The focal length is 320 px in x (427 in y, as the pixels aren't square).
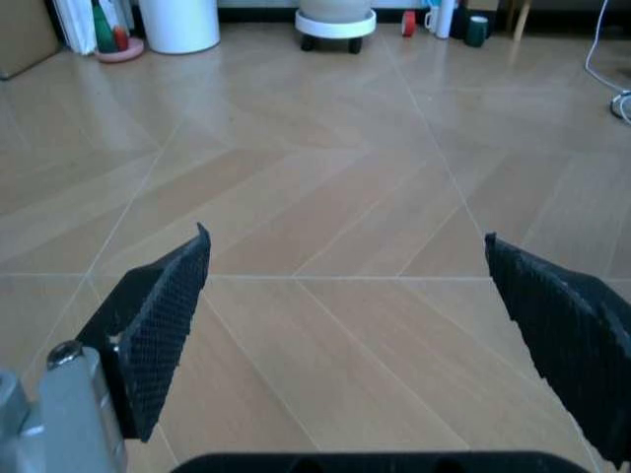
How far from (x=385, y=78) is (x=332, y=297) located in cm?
95.5

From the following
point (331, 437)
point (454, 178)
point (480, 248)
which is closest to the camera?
point (331, 437)

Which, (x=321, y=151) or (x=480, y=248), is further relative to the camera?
(x=321, y=151)

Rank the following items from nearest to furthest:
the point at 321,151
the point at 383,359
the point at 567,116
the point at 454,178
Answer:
the point at 383,359
the point at 454,178
the point at 321,151
the point at 567,116

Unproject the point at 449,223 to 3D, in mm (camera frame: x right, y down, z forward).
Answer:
(307, -26, 717)

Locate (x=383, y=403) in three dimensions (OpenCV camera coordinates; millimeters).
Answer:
(101, 177, 457)

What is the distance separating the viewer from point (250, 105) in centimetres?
111.7

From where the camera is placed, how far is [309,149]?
925mm

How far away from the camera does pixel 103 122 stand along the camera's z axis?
103.7 cm

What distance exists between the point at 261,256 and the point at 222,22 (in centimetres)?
165.1

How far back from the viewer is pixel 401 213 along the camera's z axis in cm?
73.7

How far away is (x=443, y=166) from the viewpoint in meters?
0.869

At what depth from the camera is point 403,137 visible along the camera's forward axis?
0.974 metres

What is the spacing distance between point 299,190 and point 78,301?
0.482 metres

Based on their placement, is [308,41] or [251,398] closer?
[251,398]

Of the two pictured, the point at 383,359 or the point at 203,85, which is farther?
the point at 203,85

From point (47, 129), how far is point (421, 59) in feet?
4.766

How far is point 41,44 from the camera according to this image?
1412 millimetres

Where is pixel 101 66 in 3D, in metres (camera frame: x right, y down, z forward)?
(-0.925, -0.564, 1.381)

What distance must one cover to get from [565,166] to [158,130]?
47.13 inches

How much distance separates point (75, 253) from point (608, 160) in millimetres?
1358

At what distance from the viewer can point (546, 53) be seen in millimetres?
1509

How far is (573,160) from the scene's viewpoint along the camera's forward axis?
2.924ft
